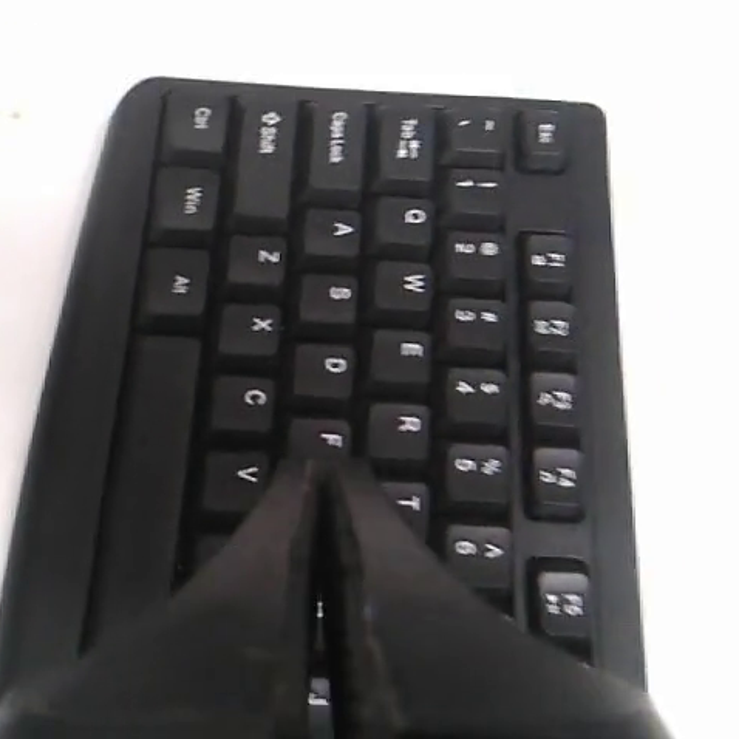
Please say whether the keyboard near (207, 279) lies to the right of the robot's hand. Yes or no?
Answer:
No.
What distance along the pointing axis separates the jaws from the keyboard near (207, 279)?
Answer:
8.6 cm from the fingertips.
